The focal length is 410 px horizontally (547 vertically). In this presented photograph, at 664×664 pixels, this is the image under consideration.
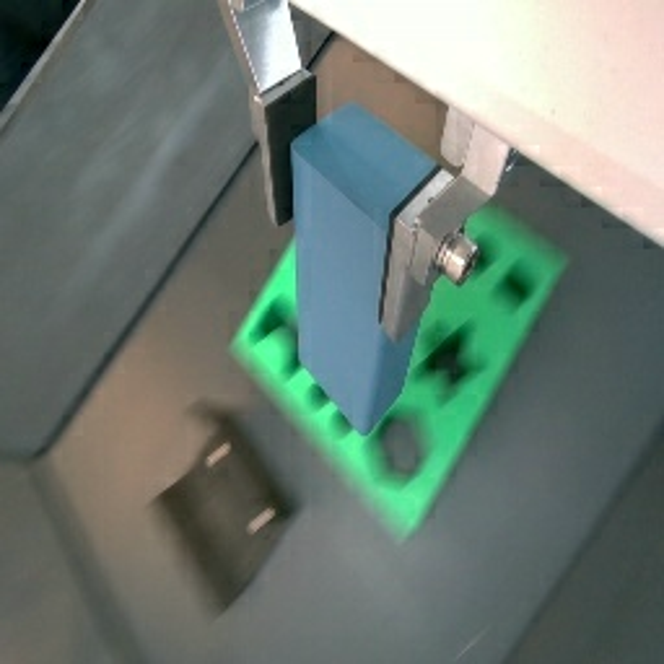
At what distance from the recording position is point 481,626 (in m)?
0.369

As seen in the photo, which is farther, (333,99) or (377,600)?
(333,99)

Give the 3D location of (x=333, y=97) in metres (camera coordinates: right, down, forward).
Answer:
(0.011, -0.225, 0.515)

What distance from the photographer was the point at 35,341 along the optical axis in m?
0.500

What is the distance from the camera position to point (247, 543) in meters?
0.434

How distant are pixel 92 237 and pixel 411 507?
1.435 ft

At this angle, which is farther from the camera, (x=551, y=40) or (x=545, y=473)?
(x=545, y=473)

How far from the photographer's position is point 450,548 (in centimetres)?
38.8

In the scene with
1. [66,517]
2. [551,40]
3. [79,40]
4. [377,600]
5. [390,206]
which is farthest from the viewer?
[66,517]

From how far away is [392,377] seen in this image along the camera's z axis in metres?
0.178

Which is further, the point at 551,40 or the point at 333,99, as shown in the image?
the point at 333,99

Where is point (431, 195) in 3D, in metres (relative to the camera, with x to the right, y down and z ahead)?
(0.030, -0.029, 0.113)

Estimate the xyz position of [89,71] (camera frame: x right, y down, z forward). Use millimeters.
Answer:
(-271, -226, 462)

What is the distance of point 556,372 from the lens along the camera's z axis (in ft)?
1.281

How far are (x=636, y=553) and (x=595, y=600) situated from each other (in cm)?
4.3

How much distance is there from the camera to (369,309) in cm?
14.2

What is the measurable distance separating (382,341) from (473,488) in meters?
0.296

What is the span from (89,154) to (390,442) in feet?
1.404

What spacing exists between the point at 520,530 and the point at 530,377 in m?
0.109

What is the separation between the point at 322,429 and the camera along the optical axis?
39.1 cm

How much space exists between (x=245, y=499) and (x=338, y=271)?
13.68 inches

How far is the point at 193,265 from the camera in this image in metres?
0.524

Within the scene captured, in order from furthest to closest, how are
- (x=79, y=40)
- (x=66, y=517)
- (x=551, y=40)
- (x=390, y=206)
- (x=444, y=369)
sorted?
(x=66, y=517), (x=79, y=40), (x=444, y=369), (x=390, y=206), (x=551, y=40)
